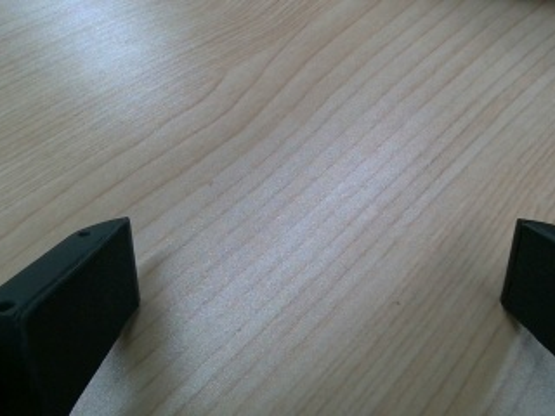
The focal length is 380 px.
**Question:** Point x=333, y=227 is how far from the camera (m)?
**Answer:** Approximately 0.109 meters.

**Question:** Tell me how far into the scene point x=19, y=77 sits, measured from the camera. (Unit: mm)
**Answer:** I'd estimate 140 millimeters.

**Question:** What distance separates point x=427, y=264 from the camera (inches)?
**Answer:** Point x=427, y=264 sits about 4.1 inches away.

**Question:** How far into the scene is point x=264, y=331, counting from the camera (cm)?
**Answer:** Roughly 9.7 centimeters from the viewpoint.

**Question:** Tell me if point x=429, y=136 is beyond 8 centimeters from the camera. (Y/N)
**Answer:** Y

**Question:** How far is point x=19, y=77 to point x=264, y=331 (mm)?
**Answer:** About 129 millimeters.

